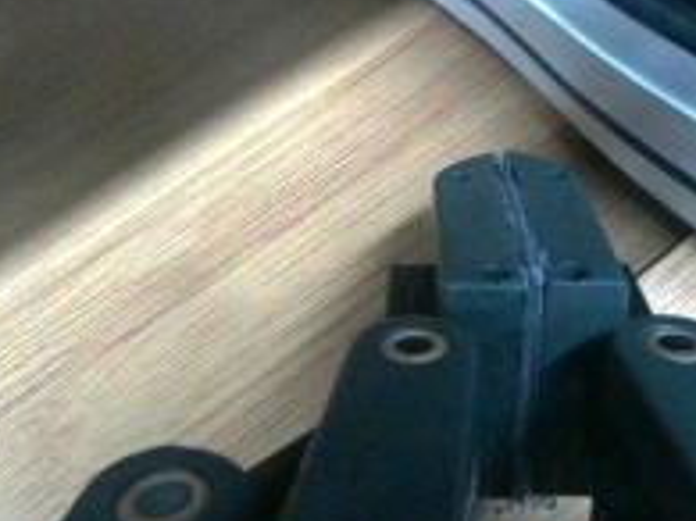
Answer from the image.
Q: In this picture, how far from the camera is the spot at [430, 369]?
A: 0.068 metres
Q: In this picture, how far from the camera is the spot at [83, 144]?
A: 0.143 metres
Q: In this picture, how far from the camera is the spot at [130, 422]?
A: 0.115 metres
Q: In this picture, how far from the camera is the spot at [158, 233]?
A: 0.129 metres
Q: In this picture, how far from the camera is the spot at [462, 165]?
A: 0.098 metres
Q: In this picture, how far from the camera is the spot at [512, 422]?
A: 0.080 metres
